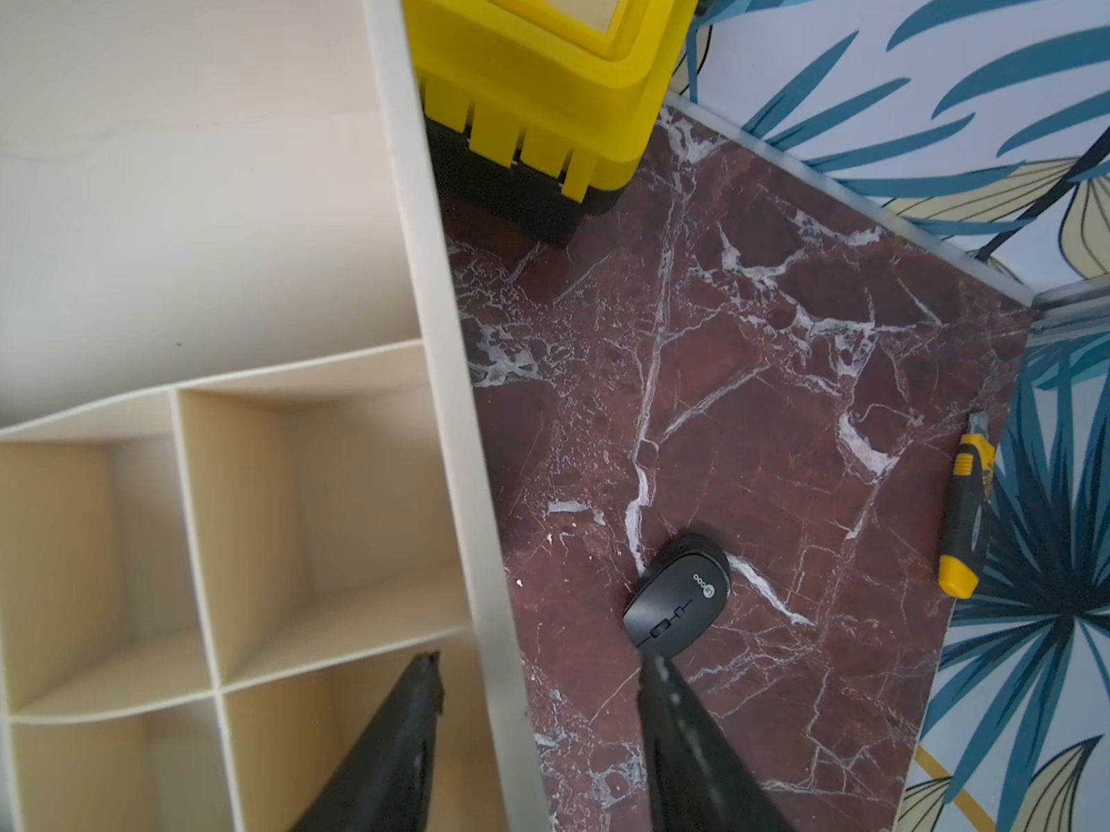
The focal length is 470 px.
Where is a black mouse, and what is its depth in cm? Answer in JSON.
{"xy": [676, 604], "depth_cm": 36.3}
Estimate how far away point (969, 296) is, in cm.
44.8
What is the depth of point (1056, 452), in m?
0.445
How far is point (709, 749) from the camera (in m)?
0.068
